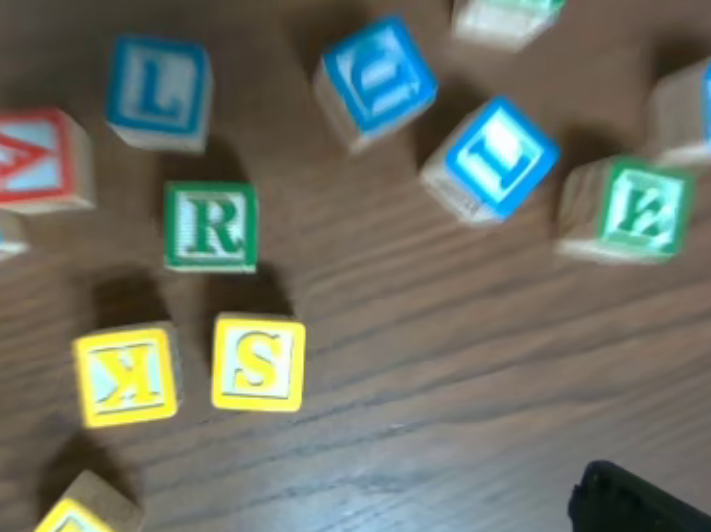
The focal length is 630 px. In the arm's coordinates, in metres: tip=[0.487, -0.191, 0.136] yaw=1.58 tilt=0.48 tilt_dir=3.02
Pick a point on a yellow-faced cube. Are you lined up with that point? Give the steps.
Yellow-faced cube: pixel (260, 340)
Spot straight below the gripper: (248, 385)
Gap right in the picture ≈ 0.003 m
Gap up in the picture ≈ 0.015 m
Picture right, in the arm's axes = (cos(yaw), sin(yaw)) = (cos(1.58), sin(1.58)) = (-0.009, 1.000)
Picture up, in the arm's axes = (-sin(yaw), cos(yaw)) = (-1.000, -0.009)
Move = gap right * picture right + gap up * picture up = 0.003 * (-0.009, 1.000) + 0.015 * (-1.000, -0.009) = (-0.015, 0.003) m
Goal = tip + move = (0.487, -0.191) + (-0.015, 0.003) = (0.472, -0.188) m
Distance to move = sqrt((-0.015)^2 + 0.003^2) = 0.015 m
Lined up (within 0.02 m)? 0.015 < 0.02, so yes
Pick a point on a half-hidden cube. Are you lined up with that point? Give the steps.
Half-hidden cube: pixel (375, 85)
Spot straight below the gripper: (248, 385)
Gap right in the picture ≈ 0.041 m
Gap up in the picture ≈ 0.102 m
Picture right, in the arm's axes = (cos(yaw), sin(yaw)) = (cos(1.58), sin(1.58)) = (-0.009, 1.000)
Picture up, in the arm's axes = (-sin(yaw), cos(yaw)) = (-1.000, -0.009)
Move = gap right * picture right + gap up * picture up = 0.041 * (-0.009, 1.000) + 0.102 * (-1.000, -0.009) = (-0.102, 0.040) m
Goal = tip + move = (0.487, -0.191) + (-0.102, 0.040) = (0.385, -0.151) m
Distance to move = sqrt((-0.102)^2 + 0.040^2) = 0.110 m
Lined up (within 0.02 m)? 0.110 >= 0.02, so no
